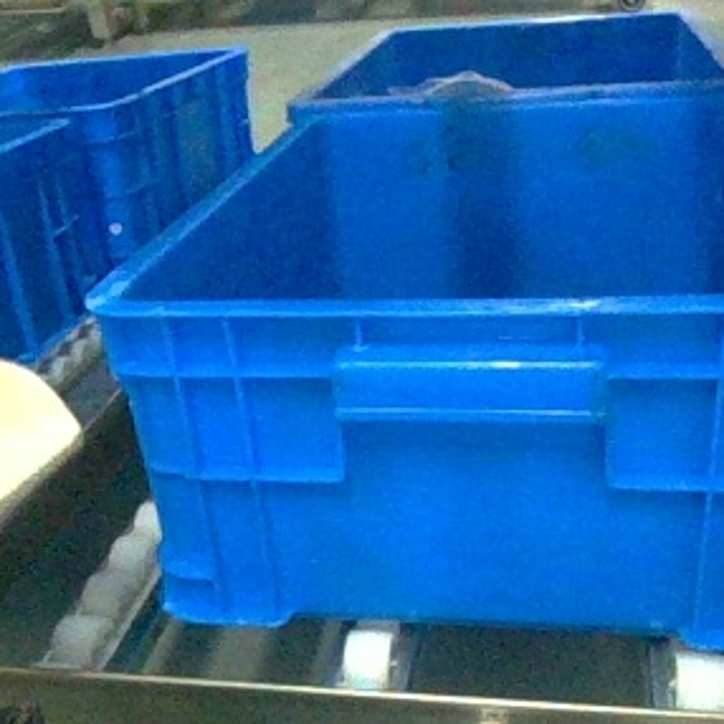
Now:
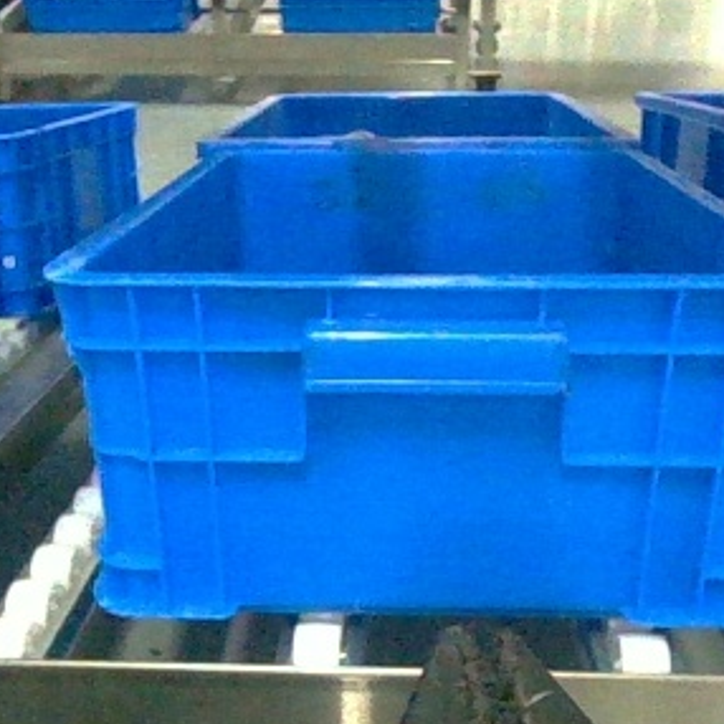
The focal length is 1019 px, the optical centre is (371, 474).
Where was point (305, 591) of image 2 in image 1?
[357, 601]
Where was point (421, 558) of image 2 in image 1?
[469, 574]
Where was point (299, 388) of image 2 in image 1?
[333, 414]
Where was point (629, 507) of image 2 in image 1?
[682, 530]
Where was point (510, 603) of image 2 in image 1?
[562, 619]
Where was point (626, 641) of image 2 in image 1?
[683, 662]
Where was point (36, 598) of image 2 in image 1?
[111, 593]
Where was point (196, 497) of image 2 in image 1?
[243, 513]
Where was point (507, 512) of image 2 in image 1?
[554, 533]
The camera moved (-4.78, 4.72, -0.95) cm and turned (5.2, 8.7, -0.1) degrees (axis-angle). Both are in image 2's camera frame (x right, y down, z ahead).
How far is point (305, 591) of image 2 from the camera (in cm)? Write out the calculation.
Match in image 1: (357, 601)
Lens distortion: small
Corrected for the turn = (357, 601) rotated by (-5.2, -8.7, 0.1) degrees = (199, 699)
Disparity in y = 699 − 591 = 108 px
Pixels from centre = 699 − 474 = 225 px
Depth = (focal length × move down − pixels from centre × move ahead) / disparity = (1019 × 4.72 − 225 × (-0.95)) / 108 = (4809.68 − (-213.75)) / 108 = 5023.43 / 108 = 46.5 cm
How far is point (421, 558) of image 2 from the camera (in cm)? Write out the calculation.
Match in image 1: (469, 574)
Lens distortion: small
Corrected for the turn = (469, 574) rotated by (-5.2, -8.7, 0.1) degrees = (314, 668)
Disparity in y = 668 − 558 = 110 px
Pixels from centre = 668 − 474 = 194 px
Depth = (focal length × move down − pixels from centre × move ahead) / disparity = (1019 × 4.72 − 194 × (-0.95)) / 110 = (4809.68 − (-184.3)) / 110 = 4993.98 / 110 = 45.4 cm
